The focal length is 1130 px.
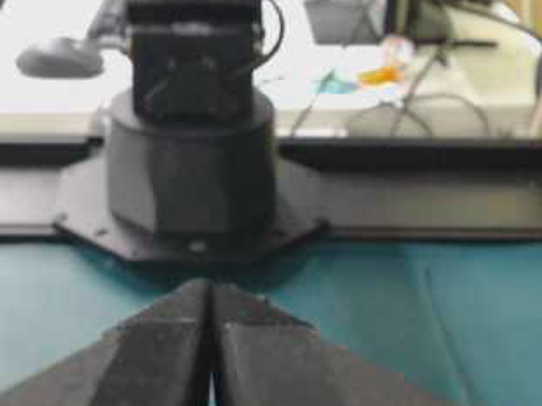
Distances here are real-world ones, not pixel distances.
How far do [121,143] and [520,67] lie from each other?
74.3 cm

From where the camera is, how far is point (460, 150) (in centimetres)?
91.1

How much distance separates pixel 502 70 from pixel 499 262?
63.9cm

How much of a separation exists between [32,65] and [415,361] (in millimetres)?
741

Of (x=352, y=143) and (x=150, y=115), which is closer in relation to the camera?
(x=150, y=115)

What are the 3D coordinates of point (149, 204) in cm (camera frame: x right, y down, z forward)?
(-8.3, 0.1, 76.7)

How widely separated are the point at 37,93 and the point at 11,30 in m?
0.212

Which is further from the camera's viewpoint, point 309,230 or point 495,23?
point 495,23

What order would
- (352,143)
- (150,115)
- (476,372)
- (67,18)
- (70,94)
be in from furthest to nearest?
(67,18) → (70,94) → (352,143) → (150,115) → (476,372)

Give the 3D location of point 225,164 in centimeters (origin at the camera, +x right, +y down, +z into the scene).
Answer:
(-3.0, -2.5, 75.0)

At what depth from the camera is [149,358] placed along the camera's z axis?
11.4 cm

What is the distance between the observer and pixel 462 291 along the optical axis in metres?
0.738

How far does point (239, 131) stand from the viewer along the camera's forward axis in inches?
29.34

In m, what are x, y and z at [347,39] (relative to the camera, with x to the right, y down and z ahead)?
(0.093, -0.199, 1.404)

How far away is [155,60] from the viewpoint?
723 millimetres

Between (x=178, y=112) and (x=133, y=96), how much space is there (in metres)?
0.034

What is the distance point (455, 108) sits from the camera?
126.8 centimetres

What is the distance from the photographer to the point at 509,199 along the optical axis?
862mm

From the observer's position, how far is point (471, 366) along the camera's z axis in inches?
26.05

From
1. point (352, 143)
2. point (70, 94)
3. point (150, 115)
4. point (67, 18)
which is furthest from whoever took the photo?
point (67, 18)

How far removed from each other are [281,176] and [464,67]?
58.3 centimetres

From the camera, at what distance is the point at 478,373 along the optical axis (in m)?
0.656

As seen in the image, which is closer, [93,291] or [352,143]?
[93,291]
